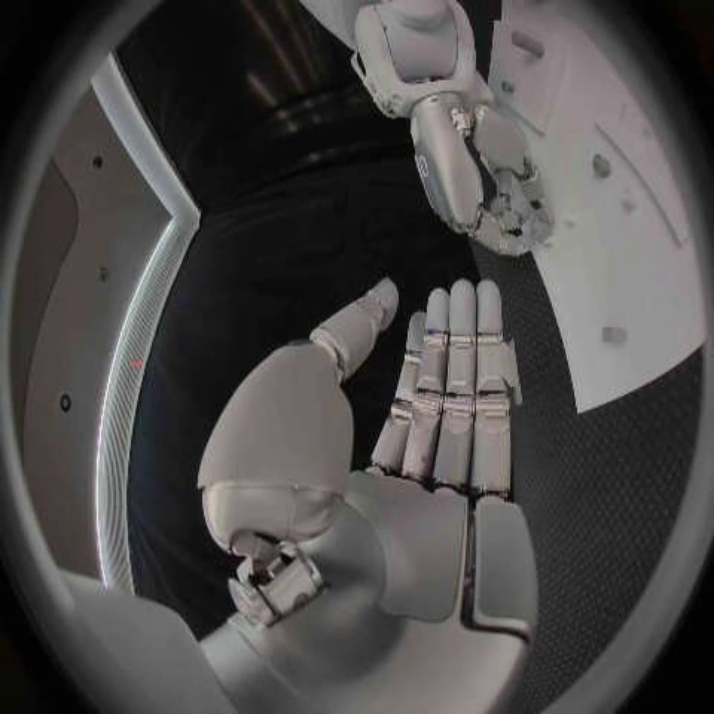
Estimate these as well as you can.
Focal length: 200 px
- Does the camera see the point at (204,341) from a shorter distance than the point at (241,206)?
- yes
- does the point at (265,206) exceed 2 meters in distance from the camera
- no
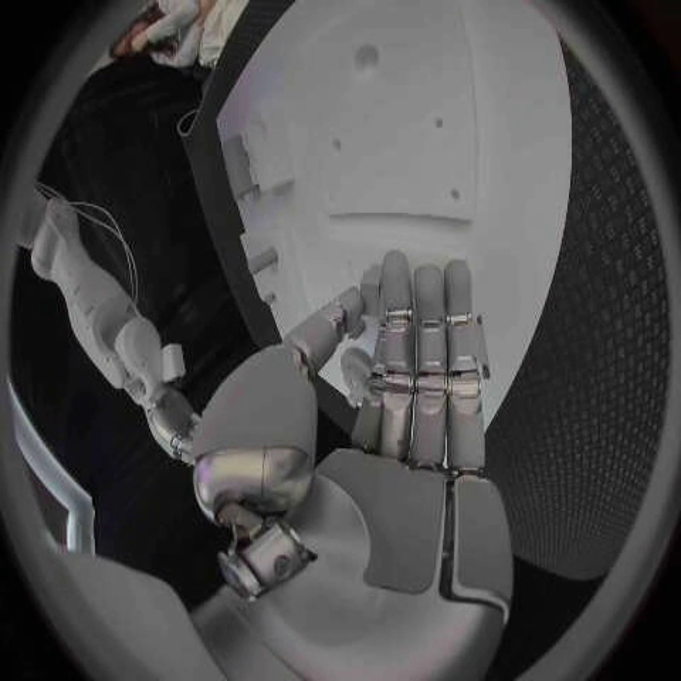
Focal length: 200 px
- Does the camera see the point at (254,151) from a shorter distance than the point at (432,254)?
- no
- does the point at (319,153) exceed 0.05 meters in distance from the camera
- yes
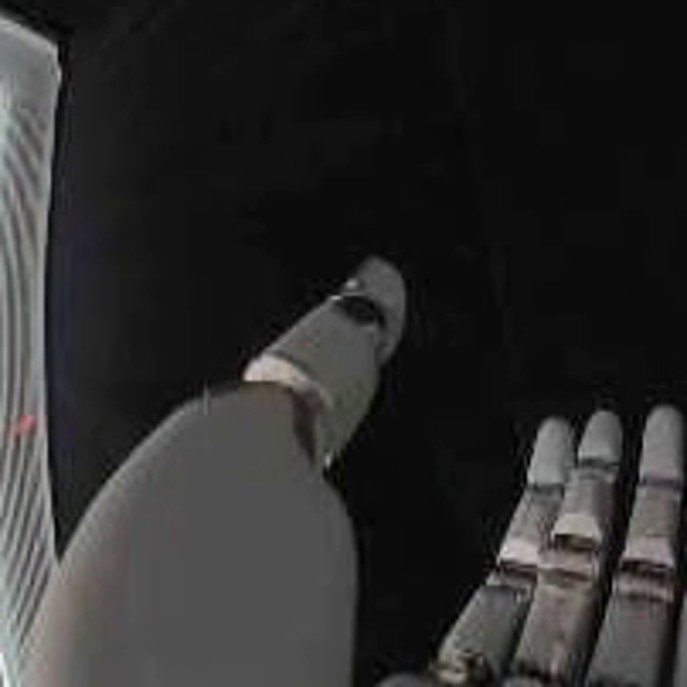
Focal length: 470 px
- Does the camera see the point at (76,42) from a shorter distance than the point at (151,86)?
- no
- does the point at (130,69) exceed 0.8 meters in distance from the camera
- yes
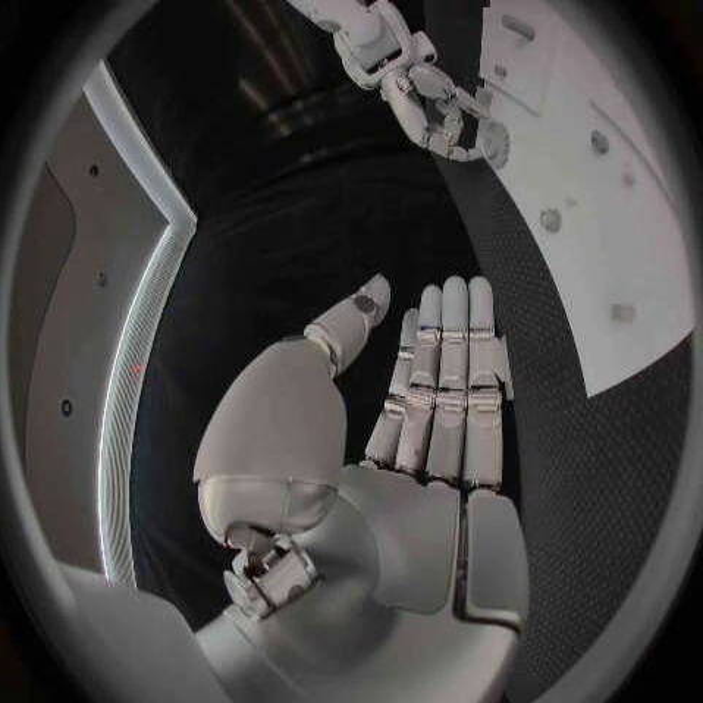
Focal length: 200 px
- Does the camera see the point at (220,217) from a shorter distance than the point at (289,235)?
- no
- does the point at (245,259) exceed 0.5 meters in distance from the camera
- yes
